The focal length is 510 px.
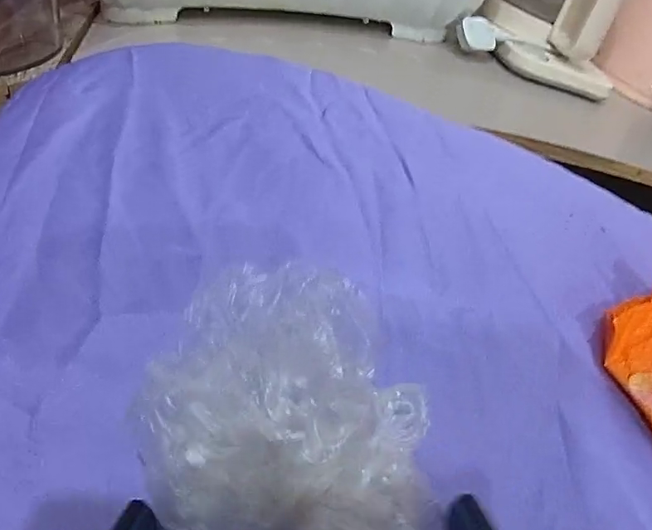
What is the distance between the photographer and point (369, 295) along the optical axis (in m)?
0.177

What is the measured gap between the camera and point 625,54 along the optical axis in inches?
20.32

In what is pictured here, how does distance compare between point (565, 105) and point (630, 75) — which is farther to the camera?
point (630, 75)

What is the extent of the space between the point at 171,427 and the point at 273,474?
0.83 inches

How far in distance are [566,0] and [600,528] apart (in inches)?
19.41

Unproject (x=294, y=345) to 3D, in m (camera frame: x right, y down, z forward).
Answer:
(-0.006, 0.016, 0.102)

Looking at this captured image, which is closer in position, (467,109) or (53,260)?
(53,260)

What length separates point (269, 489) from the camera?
8.6cm

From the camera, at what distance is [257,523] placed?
8.5 centimetres

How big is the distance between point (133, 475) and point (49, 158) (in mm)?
151

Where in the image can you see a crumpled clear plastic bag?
[290,460]

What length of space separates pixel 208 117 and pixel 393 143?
3.52 inches

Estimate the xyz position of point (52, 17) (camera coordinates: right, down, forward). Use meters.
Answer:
(-0.200, -0.200, 0.318)

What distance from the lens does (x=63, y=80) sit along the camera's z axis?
25.1cm

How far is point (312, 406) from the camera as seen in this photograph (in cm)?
9.4

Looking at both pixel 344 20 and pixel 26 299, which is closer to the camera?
pixel 26 299

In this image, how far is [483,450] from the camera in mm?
145

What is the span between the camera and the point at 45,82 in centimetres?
25.1

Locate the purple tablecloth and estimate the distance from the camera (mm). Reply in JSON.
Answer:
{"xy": [33, 294], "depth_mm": 151}
